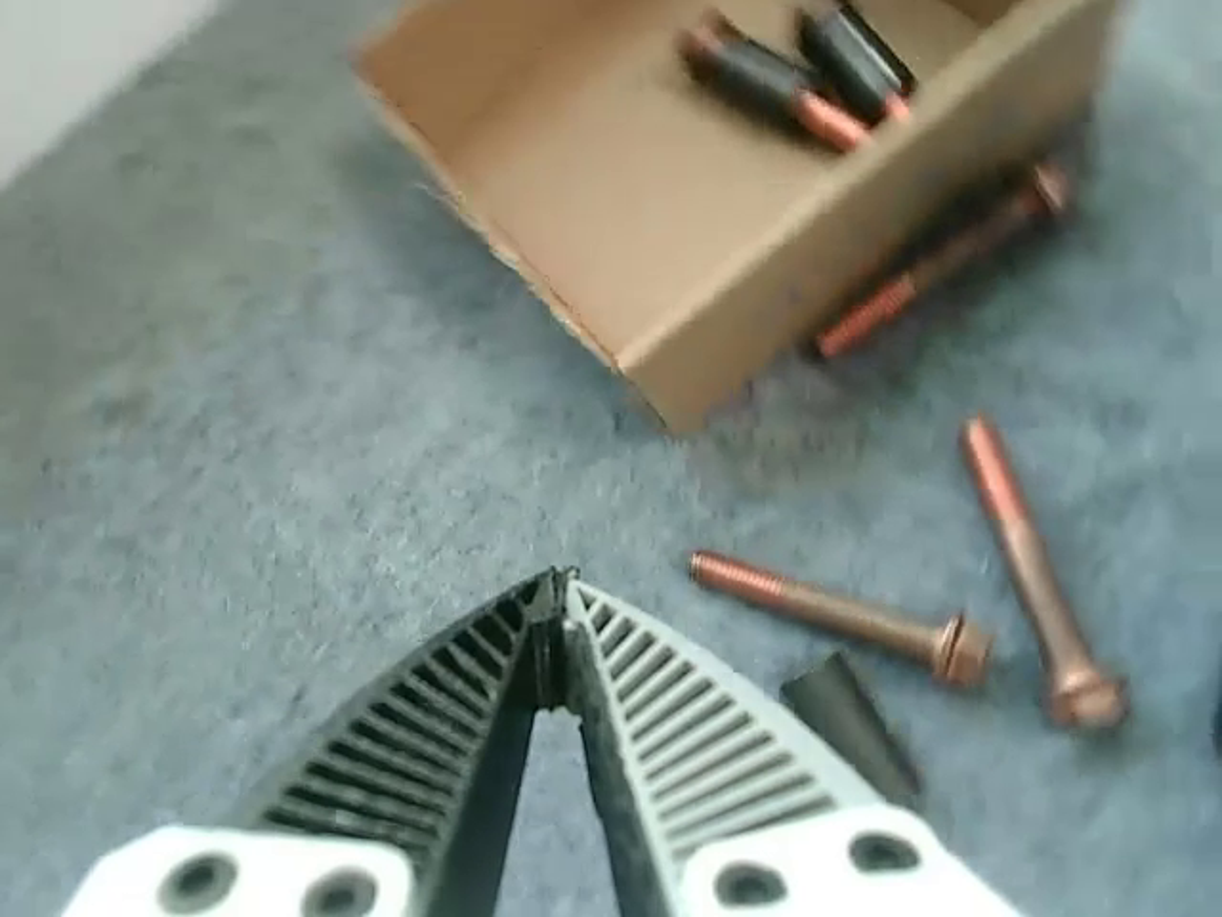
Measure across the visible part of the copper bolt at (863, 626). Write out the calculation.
Actual size ≈ 7.1 cm
Endpoints: (703, 586), (988, 658)
Size in pixels = √((988 − 703)² + (658 − 586)²) = 294 px
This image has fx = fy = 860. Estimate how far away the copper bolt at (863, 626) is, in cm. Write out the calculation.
Depth = focal length × actual size ÷ size in pixels = 860 × 7.1 ÷ 294 = 20.8 cm
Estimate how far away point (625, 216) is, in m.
0.27
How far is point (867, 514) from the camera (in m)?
0.22
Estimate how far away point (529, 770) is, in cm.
23.2
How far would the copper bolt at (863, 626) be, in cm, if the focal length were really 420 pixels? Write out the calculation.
Depth = focal length × actual size ÷ size in pixels = 420 × 7.1 ÷ 294 = 10.1 cm
